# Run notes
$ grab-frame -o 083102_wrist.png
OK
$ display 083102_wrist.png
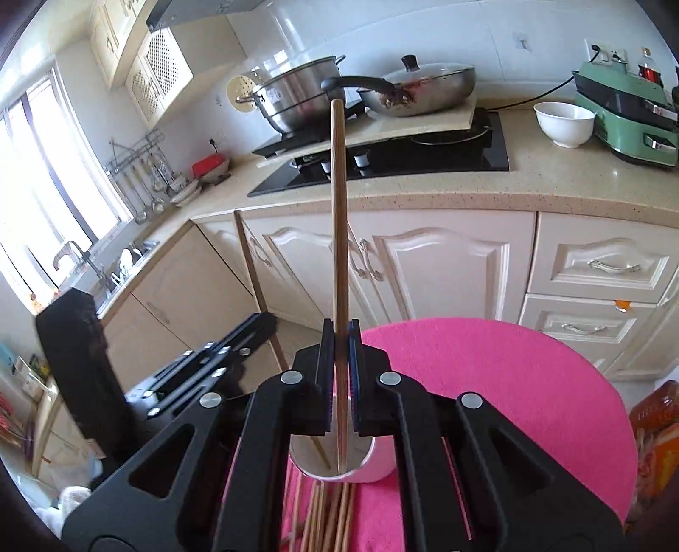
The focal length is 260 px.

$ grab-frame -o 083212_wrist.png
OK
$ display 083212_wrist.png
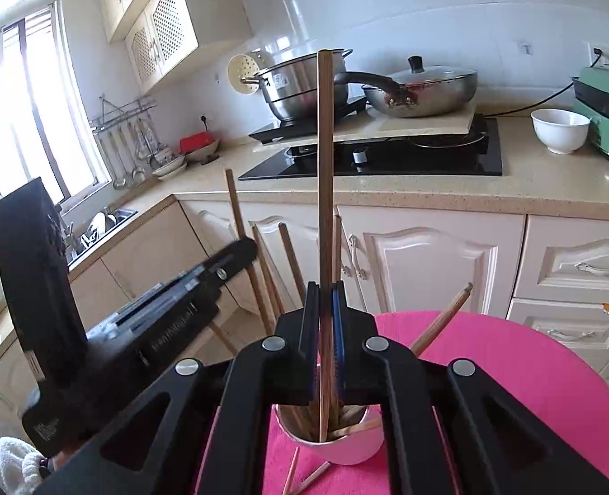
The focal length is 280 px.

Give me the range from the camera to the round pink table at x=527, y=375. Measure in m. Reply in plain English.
I'd estimate 0.221 meters.
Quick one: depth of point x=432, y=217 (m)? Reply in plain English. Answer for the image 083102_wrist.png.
That's 0.467 meters.
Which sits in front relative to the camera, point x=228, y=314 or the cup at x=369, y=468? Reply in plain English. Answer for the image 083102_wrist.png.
The cup at x=369, y=468 sits closer.
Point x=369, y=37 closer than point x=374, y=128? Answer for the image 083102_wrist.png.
no
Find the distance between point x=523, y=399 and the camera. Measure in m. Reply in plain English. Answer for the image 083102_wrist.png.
Roughly 0.210 meters.
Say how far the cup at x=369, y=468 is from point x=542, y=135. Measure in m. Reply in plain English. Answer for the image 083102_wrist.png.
It comes to 0.705 meters.
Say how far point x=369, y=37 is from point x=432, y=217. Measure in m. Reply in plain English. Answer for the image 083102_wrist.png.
About 0.748 meters, straight-line.
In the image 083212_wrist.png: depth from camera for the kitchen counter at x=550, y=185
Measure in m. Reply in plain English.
Roughly 0.336 meters.
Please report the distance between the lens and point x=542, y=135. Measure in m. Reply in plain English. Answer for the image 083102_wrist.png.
Point x=542, y=135 sits about 0.432 meters away.
